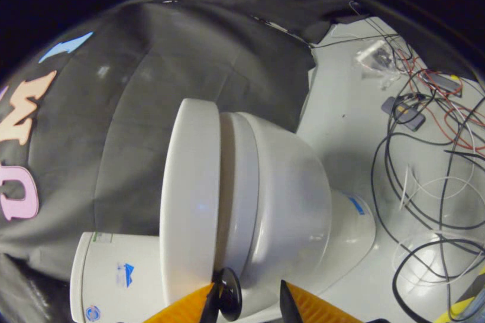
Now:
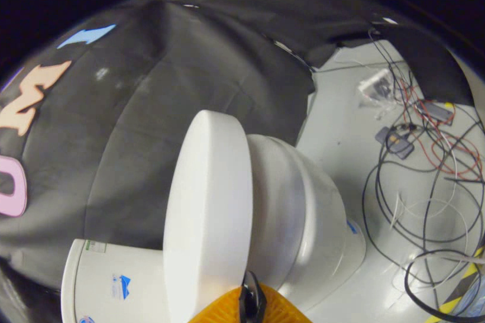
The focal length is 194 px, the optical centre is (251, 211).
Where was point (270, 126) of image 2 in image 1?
[268, 103]
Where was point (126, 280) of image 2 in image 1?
[130, 268]
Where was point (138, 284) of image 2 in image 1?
[140, 271]
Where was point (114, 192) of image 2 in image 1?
[119, 184]
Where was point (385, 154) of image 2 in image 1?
[394, 126]
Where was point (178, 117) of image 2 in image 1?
[172, 105]
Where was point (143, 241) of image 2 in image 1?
[152, 228]
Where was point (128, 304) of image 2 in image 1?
[130, 291]
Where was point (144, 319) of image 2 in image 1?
[144, 305]
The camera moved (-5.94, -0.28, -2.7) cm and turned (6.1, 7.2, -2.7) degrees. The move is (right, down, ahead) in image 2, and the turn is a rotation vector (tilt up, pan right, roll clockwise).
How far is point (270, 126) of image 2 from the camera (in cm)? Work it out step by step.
Match in image 1: (268, 103)
Lens distortion: too large to triangulate
Estimated depth: about 64.6 cm
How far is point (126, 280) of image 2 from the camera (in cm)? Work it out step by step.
Match in image 1: (130, 268)
Lens distortion: too large to triangulate
Estimated depth: about 35.7 cm
